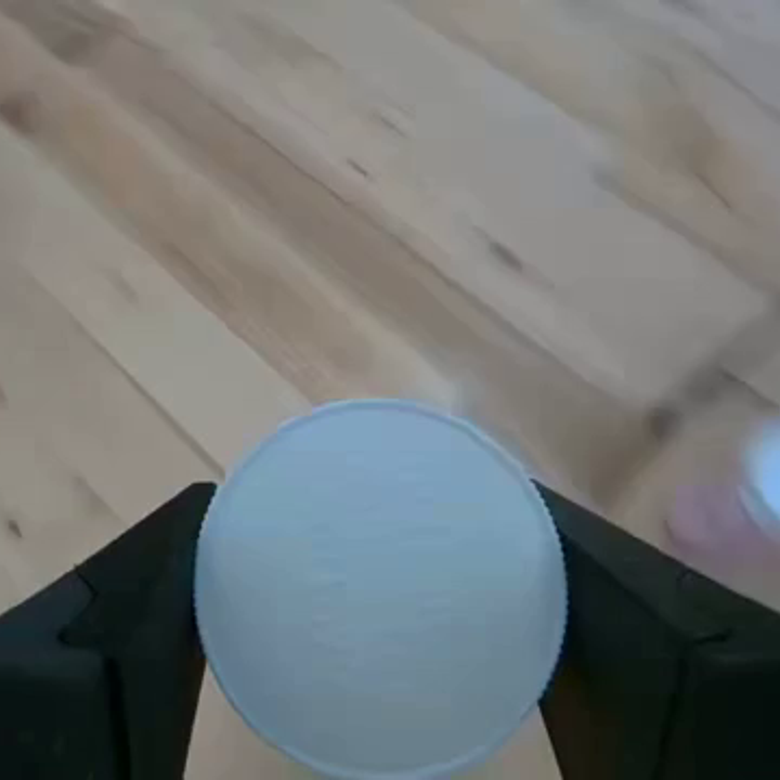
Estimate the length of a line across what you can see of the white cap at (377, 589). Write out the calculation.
Physical size ≈ 4.3 cm
Edge pixels: (196, 589), (564, 589)
Size in the image = 564 − 196 = 368 px
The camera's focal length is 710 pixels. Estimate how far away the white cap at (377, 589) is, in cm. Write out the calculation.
Distance = focal length × physical size ÷ size in the image = 710 × 4.3 ÷ 368 = 8.3 cm
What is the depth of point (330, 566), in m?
0.083
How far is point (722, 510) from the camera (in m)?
0.217
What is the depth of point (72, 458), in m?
0.296
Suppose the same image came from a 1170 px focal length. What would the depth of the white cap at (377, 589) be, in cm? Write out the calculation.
Distance = focal length × physical size ÷ size in the image = 1170 × 4.3 ÷ 368 = 13.7 cm
